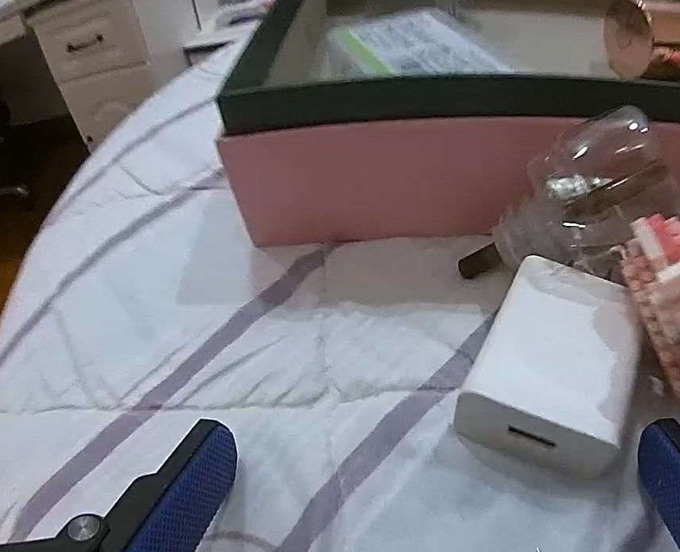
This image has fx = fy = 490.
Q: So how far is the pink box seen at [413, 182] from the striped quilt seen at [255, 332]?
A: The striped quilt seen at [255, 332] lies at a distance from the pink box seen at [413, 182] of about 6.6 cm.
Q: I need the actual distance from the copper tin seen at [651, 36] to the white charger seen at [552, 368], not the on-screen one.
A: The copper tin seen at [651, 36] and the white charger seen at [552, 368] are 18.8 cm apart.
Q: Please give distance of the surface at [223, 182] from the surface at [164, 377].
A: The segment joining the surface at [223, 182] and the surface at [164, 377] has a length of 8.8 cm.
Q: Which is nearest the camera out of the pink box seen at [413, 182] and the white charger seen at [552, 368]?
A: The pink box seen at [413, 182] and the white charger seen at [552, 368] differ in depth, and the closer of them is the white charger.
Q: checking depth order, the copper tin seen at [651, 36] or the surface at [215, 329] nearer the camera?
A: Weighing the copper tin seen at [651, 36] against the surface at [215, 329] for camera distance, the nearer is the surface at [215, 329].
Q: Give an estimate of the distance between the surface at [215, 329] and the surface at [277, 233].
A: distance from the surface at [215, 329] to the surface at [277, 233] is roughly 4.0 cm
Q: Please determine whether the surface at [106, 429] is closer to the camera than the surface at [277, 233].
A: Yes.
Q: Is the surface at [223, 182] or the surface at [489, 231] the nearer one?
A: Of the surface at [223, 182] and the surface at [489, 231], the camera is closer to the surface at [489, 231].
